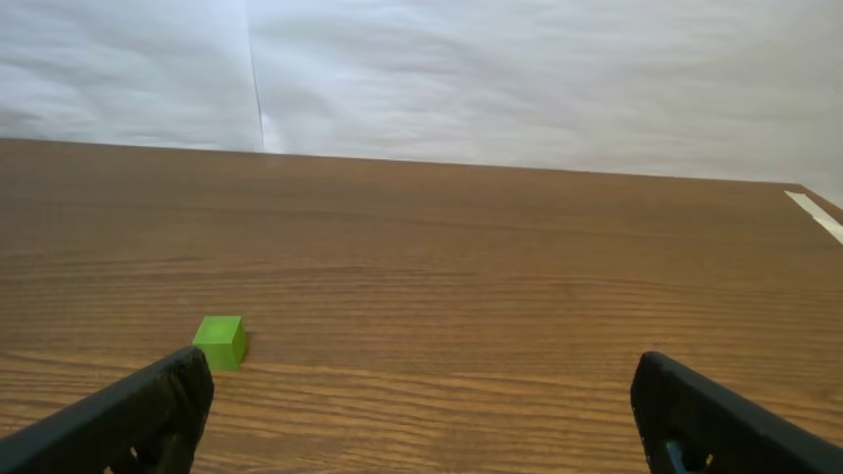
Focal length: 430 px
Input: Distance from the end of the fingers to the small green cube, please.
Output: 9.5 inches
